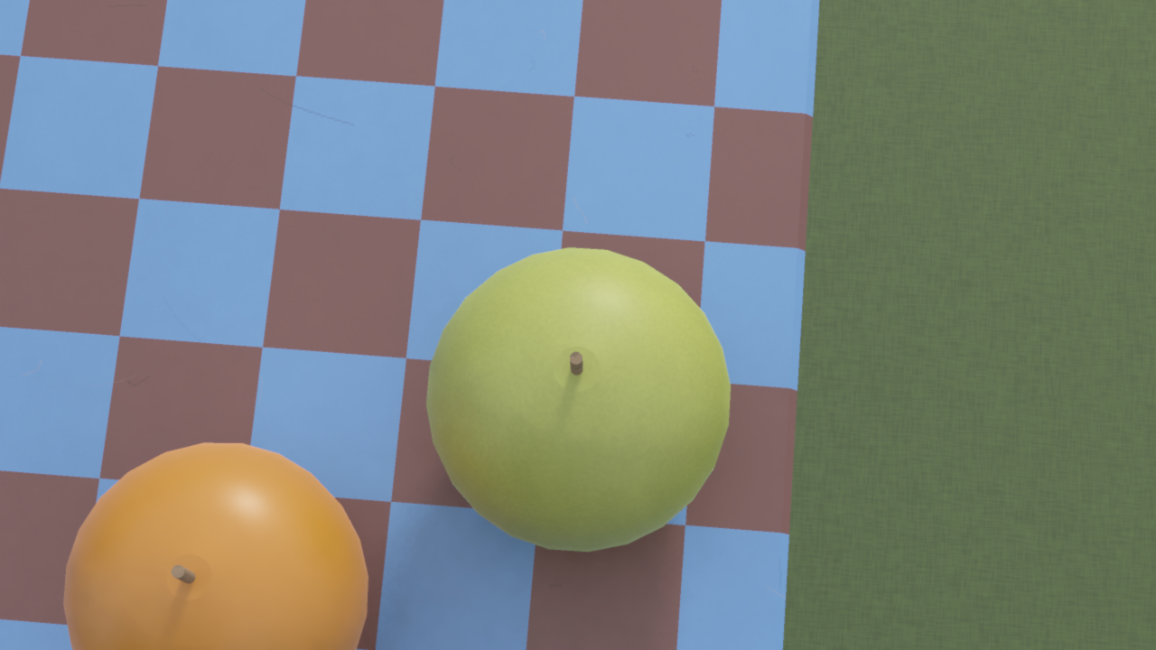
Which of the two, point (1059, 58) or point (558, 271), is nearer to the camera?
point (558, 271)

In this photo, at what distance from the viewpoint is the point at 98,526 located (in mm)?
386

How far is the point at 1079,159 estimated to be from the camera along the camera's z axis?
1366 mm

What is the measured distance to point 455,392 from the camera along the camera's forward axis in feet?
1.28

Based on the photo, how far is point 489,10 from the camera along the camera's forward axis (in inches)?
18.23

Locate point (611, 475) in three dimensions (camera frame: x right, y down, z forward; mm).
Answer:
(7, 30, 382)

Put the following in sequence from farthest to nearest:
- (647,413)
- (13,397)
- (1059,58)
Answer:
1. (1059,58)
2. (13,397)
3. (647,413)

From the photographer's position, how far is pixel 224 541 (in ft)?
1.24

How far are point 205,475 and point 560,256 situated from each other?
8.5 cm

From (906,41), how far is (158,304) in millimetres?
1019

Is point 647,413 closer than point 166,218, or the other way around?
point 647,413

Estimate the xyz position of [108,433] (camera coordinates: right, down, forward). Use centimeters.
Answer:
(-10.7, 2.5, 44.0)

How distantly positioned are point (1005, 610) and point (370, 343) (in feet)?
3.06

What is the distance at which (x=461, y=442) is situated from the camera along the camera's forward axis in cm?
39.0

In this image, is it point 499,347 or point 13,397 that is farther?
point 13,397

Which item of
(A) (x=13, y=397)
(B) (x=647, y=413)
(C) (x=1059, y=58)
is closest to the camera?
(B) (x=647, y=413)

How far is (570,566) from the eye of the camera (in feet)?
1.42

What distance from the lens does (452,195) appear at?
0.45 m

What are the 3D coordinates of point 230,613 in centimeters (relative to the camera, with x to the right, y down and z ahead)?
(-6.7, 5.6, 37.4)

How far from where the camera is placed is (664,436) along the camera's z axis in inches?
15.13

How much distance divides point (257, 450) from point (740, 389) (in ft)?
0.37

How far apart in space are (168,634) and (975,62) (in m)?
1.10

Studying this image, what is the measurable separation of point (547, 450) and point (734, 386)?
0.241ft
